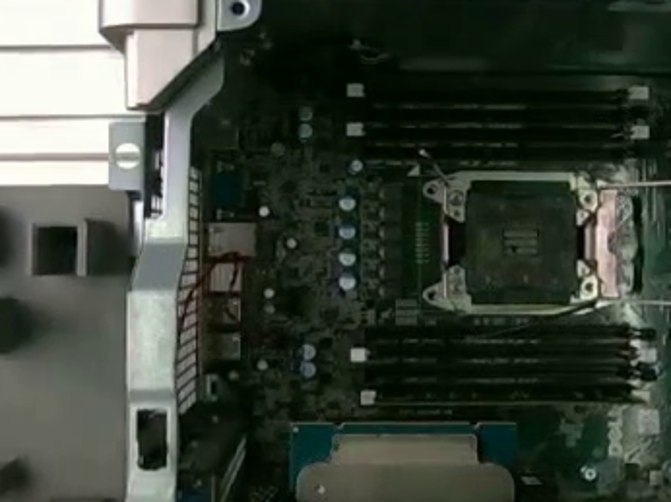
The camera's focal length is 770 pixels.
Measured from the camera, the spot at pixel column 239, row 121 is 41 cm away.
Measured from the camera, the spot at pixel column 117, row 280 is 42 cm away.
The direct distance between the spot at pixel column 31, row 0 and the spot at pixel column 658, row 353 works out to 39 cm.
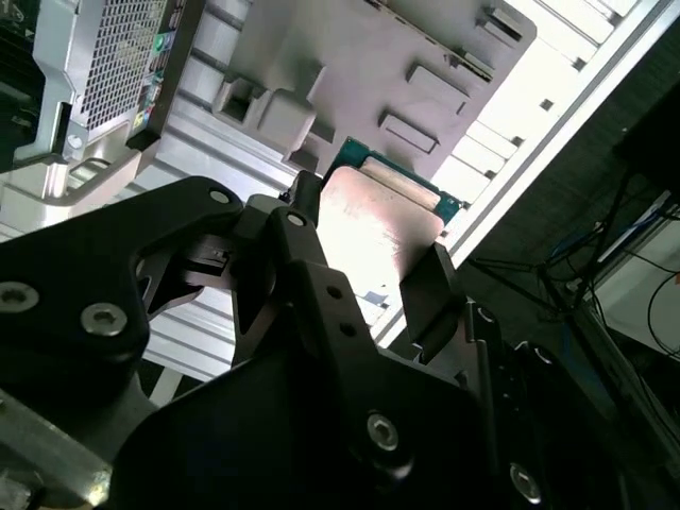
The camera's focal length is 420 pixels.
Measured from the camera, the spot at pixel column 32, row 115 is 36 cm away.
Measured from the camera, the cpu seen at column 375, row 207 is 14 cm away.
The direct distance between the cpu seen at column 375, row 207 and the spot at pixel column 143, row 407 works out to 10 cm.
